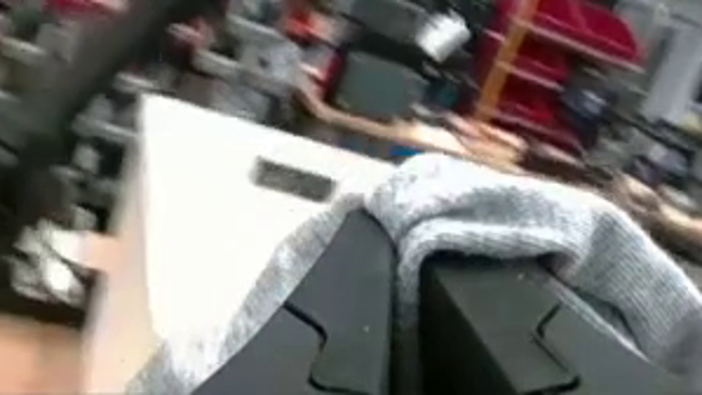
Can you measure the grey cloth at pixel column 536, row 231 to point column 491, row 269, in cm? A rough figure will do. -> 1 centimetre.
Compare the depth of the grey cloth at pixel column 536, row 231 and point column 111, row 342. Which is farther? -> Point column 111, row 342.
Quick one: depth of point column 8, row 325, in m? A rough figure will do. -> 0.62 metres.
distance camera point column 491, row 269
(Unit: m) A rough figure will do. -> 0.09 metres.
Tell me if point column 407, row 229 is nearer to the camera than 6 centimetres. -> No.
